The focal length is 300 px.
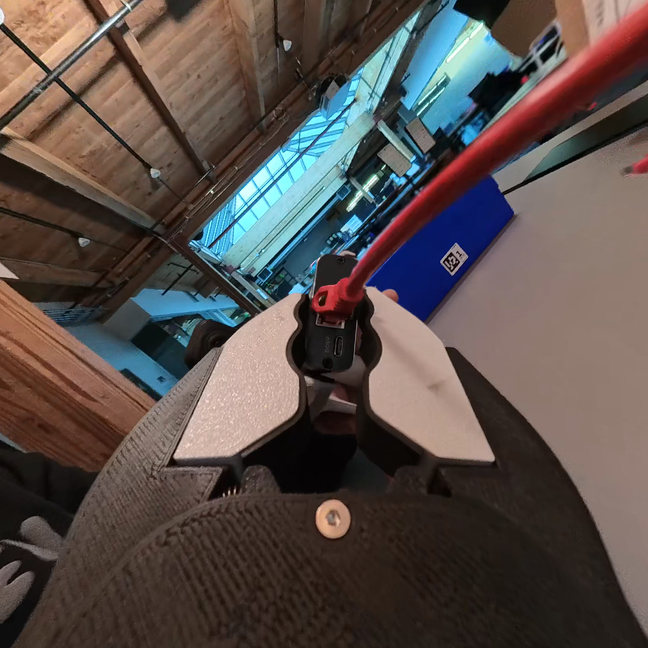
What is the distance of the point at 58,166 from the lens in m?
2.712

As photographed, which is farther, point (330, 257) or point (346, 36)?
point (346, 36)

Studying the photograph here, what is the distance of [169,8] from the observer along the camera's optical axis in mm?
2622

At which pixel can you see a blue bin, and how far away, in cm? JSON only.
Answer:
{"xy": [438, 251], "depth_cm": 41.9}

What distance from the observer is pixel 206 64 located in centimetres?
341.3

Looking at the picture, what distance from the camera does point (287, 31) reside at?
156.98 inches

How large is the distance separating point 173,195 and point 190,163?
24.23 inches

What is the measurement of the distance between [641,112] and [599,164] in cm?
10.0

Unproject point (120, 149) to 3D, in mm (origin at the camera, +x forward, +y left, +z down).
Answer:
(3432, 2351, -2033)

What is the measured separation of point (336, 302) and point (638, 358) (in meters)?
0.182

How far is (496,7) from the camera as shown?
4.486 ft

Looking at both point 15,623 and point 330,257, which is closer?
point 330,257

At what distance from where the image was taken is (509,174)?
0.644 metres

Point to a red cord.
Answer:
[457,174]

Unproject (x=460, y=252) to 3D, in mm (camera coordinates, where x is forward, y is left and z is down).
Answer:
(429, -205, -107)

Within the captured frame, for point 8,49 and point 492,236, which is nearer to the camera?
point 492,236

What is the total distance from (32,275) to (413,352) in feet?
15.920

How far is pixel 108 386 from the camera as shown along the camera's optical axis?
2.525 ft

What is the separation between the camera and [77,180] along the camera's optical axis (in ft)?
9.768
